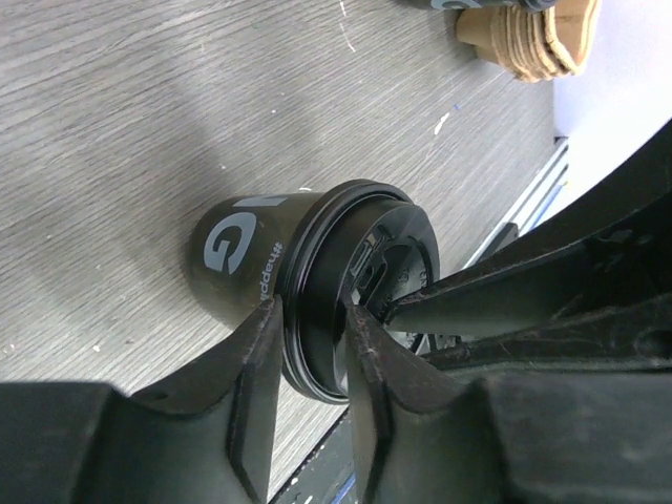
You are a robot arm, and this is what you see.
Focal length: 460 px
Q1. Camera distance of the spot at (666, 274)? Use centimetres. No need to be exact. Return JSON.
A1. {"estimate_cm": 15}

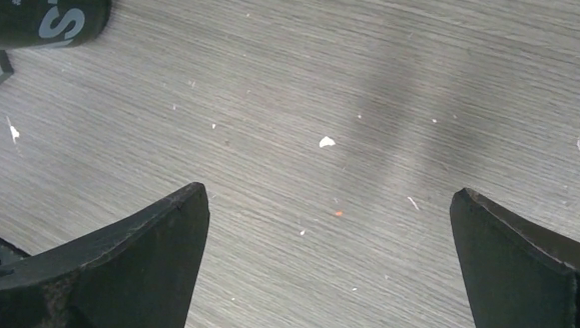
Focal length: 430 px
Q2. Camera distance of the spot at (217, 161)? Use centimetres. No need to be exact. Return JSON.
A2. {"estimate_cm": 31}

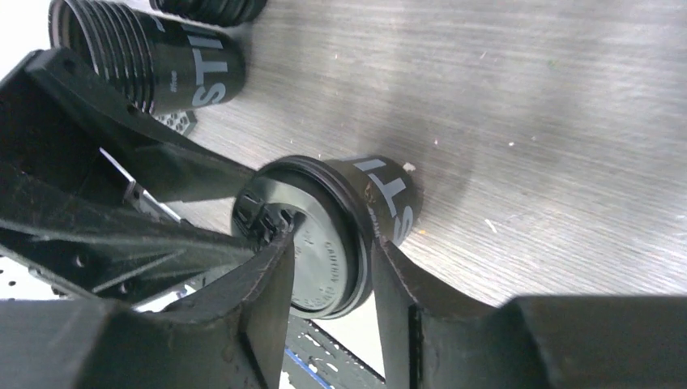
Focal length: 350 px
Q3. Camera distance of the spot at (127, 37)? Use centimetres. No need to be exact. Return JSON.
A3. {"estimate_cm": 23}

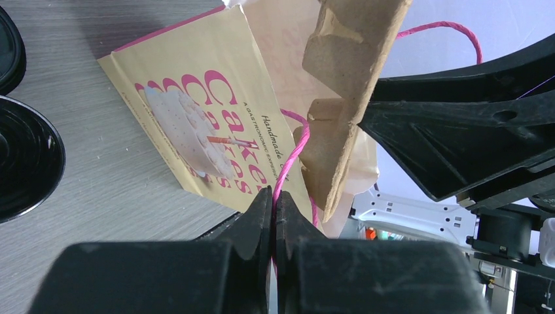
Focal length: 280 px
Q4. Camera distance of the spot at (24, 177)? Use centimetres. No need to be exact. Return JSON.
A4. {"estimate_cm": 23}

